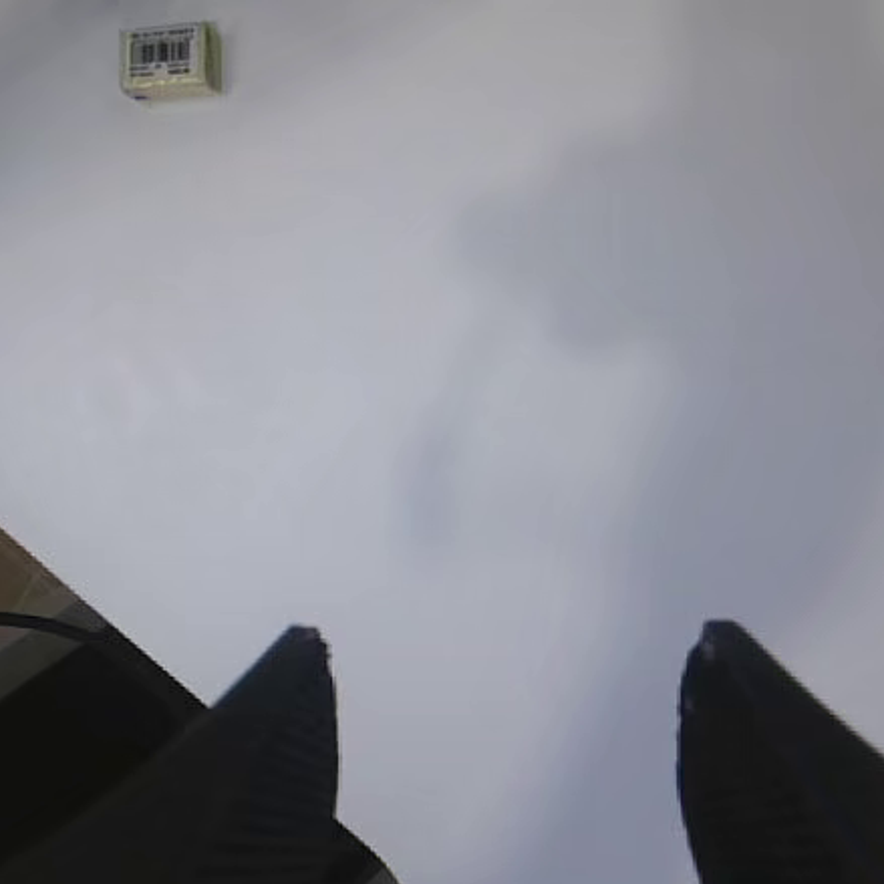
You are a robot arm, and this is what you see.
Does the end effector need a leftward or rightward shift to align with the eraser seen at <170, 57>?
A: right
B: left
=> B: left
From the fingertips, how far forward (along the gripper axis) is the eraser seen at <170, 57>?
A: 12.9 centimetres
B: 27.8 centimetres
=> B: 27.8 centimetres
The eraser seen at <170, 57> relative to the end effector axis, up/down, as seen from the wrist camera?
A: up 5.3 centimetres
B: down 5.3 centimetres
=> A: up 5.3 centimetres
